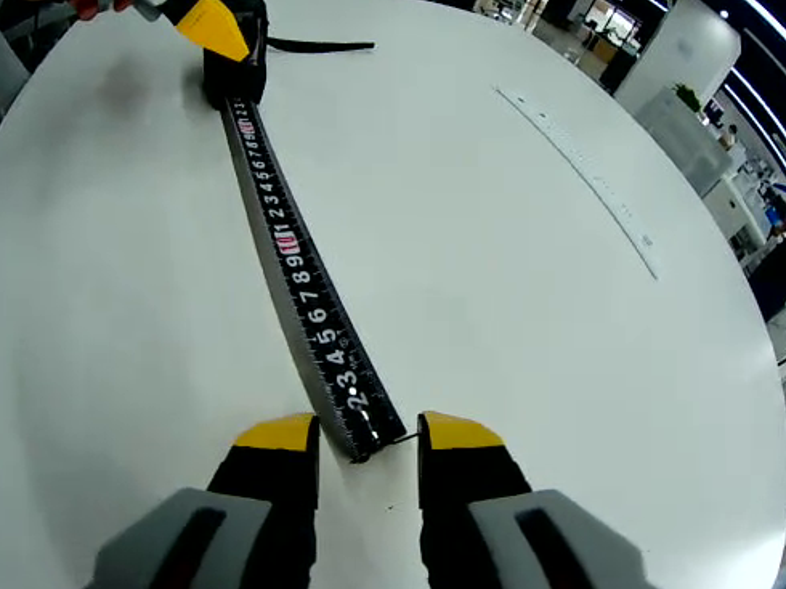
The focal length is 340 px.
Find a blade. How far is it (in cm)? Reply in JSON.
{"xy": [294, 262], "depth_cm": 15.4}
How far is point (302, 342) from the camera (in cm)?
13.5
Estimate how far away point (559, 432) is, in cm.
14.6
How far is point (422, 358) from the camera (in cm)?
15.4
